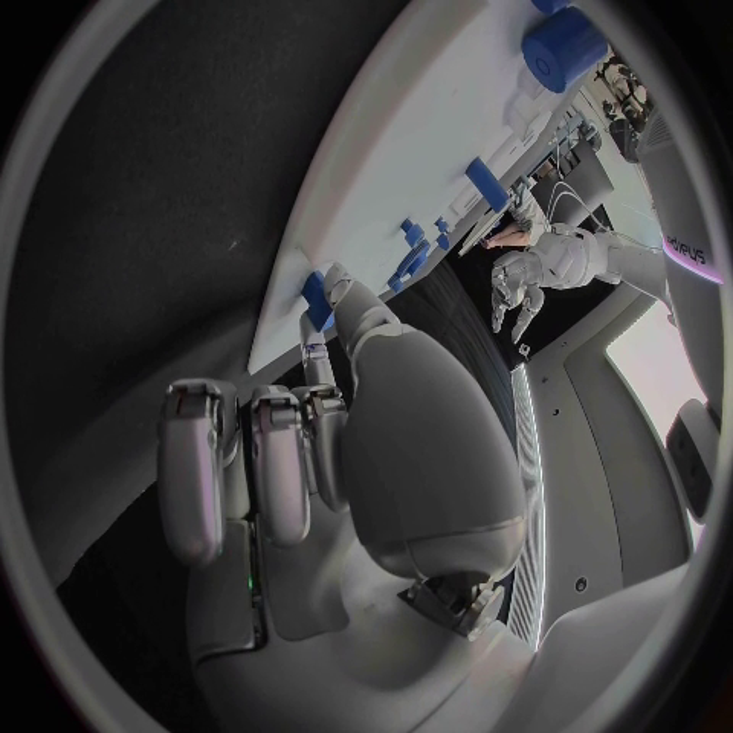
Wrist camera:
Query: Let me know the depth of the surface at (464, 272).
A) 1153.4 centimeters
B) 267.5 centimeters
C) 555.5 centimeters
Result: B
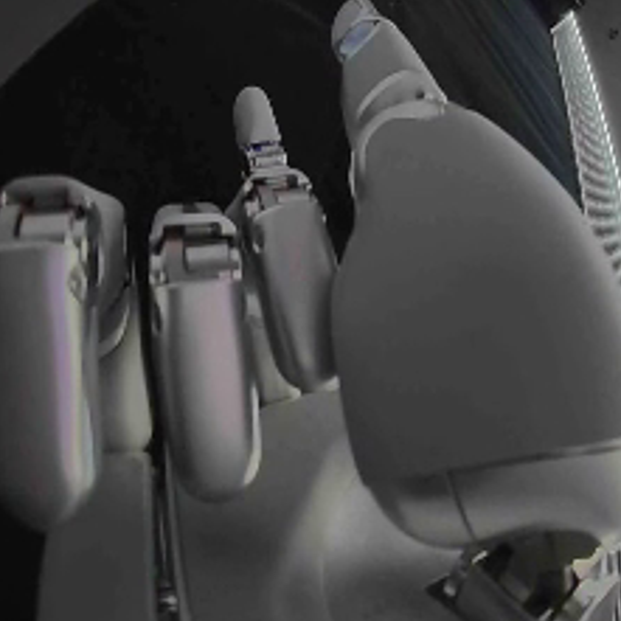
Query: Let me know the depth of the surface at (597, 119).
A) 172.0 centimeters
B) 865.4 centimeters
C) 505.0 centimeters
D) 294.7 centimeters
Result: A
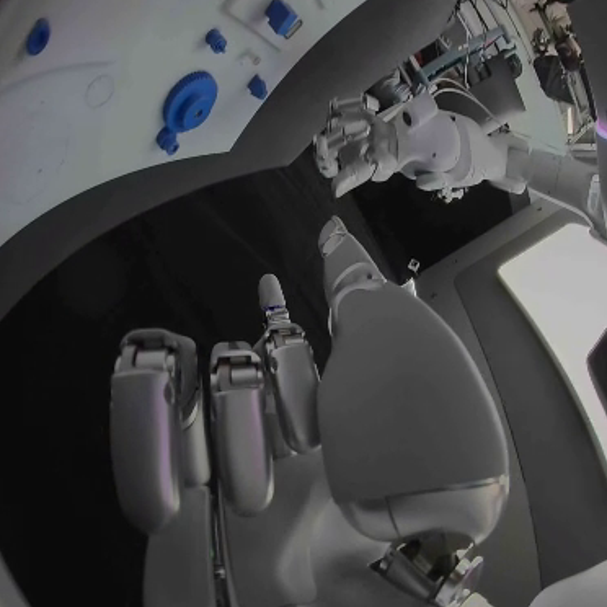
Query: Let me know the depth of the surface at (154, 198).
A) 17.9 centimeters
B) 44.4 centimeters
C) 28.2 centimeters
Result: C
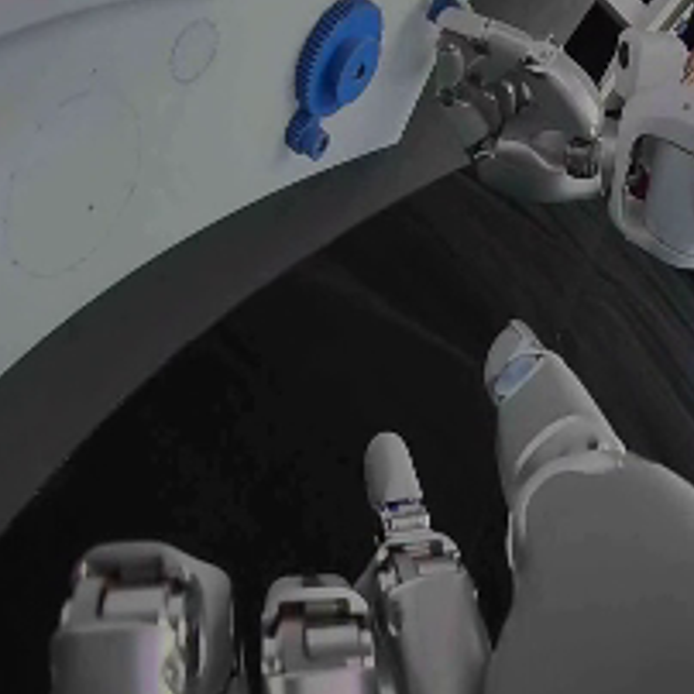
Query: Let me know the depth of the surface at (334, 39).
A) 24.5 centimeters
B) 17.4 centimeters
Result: A
